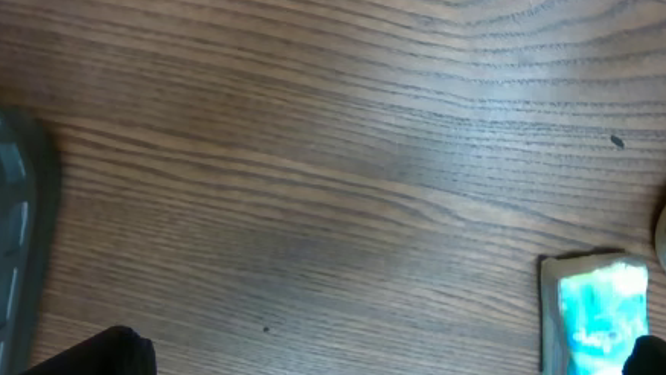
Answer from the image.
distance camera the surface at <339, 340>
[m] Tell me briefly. Roughly 0.282 m from the viewpoint.
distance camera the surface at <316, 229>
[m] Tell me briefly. Roughly 0.273 m from the viewpoint.
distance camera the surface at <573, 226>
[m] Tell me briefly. Roughly 0.261 m from the viewpoint.
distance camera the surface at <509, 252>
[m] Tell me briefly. Roughly 0.266 m from the viewpoint.
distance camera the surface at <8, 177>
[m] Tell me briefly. Roughly 0.218 m from the viewpoint.
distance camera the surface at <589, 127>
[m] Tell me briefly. Roughly 0.252 m from the viewpoint.
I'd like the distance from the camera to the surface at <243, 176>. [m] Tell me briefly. Somewhere near 0.271 m.
